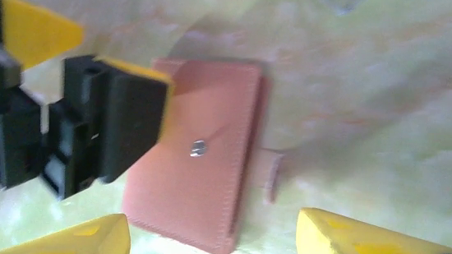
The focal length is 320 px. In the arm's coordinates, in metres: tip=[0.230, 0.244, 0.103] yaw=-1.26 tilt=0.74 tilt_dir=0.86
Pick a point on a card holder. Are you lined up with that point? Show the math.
Card holder: pixel (216, 191)
Spot straight below the gripper: (284, 193)
Offset right in the image ≈ -0.036 m
Offset up in the image ≈ 0.001 m
Image right, in the arm's axes = (cos(yaw), sin(yaw)) = (cos(-1.26), sin(-1.26)) = (0.306, -0.952)
Image up, in the arm's axes = (-sin(yaw), cos(yaw)) = (0.952, 0.306)
Move = offset right · image right + offset up · image up = -0.036 · (0.306, -0.952) + 0.001 · (0.952, 0.306) = (-0.010, 0.035) m
Goal = tip + move = (0.230, 0.244) + (-0.010, 0.035) = (0.220, 0.279) m
Length of the move = √((-0.010)² + 0.035²) = 0.036 m
Lined up (within 0.02 m)? 0.036 ≥ 0.02, so no
